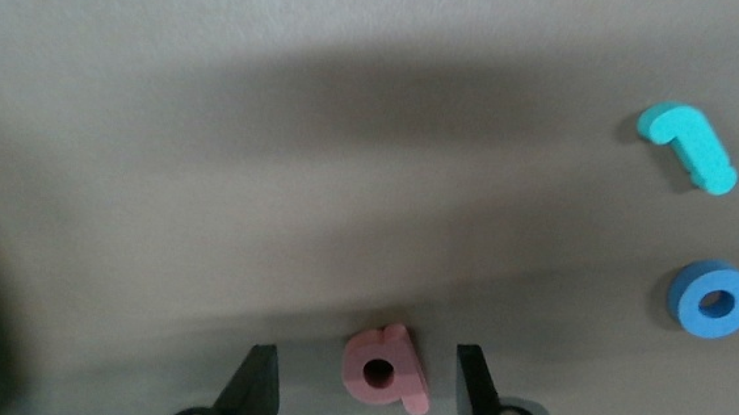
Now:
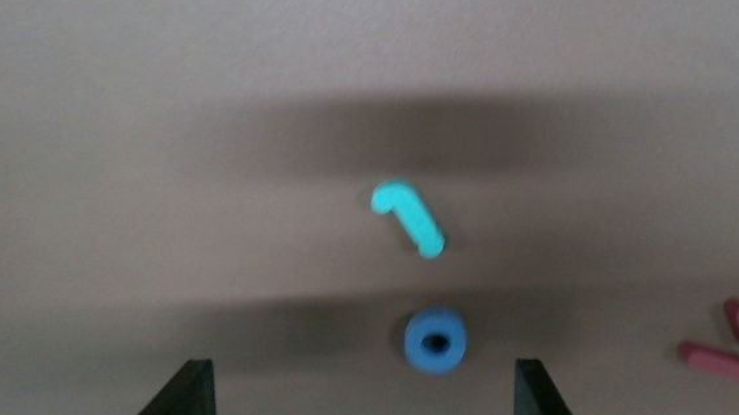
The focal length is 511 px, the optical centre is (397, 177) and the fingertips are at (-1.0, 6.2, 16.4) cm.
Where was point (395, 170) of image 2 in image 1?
[670, 90]
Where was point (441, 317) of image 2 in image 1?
[722, 271]
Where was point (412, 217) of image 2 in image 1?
[699, 146]
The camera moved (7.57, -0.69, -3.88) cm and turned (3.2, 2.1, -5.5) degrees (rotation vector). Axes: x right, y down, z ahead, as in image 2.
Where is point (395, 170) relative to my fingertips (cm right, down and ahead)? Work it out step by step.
In image 1: (670, 90)
Lens distortion: small
Without the rotation = (670, 90) rotated by (-3.2, -2.1, 5.5) degrees = (650, 145)
Parallax in x = 650 - 395 = 255 px
Pixels from centre = 650 - 397 = 253 px
Depth = (focal length * move right - pixels from centre * move ahead) / parallax = (511 * 7.57 - 253 * (-3.88)) / 255 = (3868.27 - (-981.64)) / 255 = 4849.91 / 255 = 19.0 cm
Right of the camera = (x - centre x) * depth / focal length = (395 - 397) * 19.0 / 511 = -0.1 cm
Down from the camera = (y - centre y) * depth / focal length = (170 - 177) * 19.0 / 511 = -0.3 cm
From the fingertips = (right, down, depth) - fingertips = (-0.1, -0.3, 19.0) - (-1.0, 6.2, 16.4) = (0.9, -6.5, 2.6) cm
Between the fingers? no
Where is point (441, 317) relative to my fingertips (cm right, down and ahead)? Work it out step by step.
In image 1: (722, 271)
Lens distortion: small
Without the rotation = (722, 271) rotated by (-3.2, -2.1, 5.5) degrees = (689, 328)
Parallax in x = 689 - 441 = 248 px
Pixels from centre = 689 - 397 = 292 px
Depth = (focal length * move right - pixels from centre * move ahead) / parallax = (511 * 7.57 - 292 * (-3.88)) / 248 = (3868.27 - (-1132.96)) / 248 = 5001.23 / 248 = 20.2 cm
Right of the camera = (x - centre x) * depth / focal length = (441 - 397) * 20.2 / 511 = 1.7 cm
Down from the camera = (y - centre y) * depth / focal length = (317 - 177) * 20.2 / 511 = 5.5 cm
From the fingertips = (right, down, depth) - fingertips = (1.7, 5.5, 20.2) - (-1.0, 6.2, 16.4) = (2.7, -0.7, 3.8) cm
Between the fingers? no
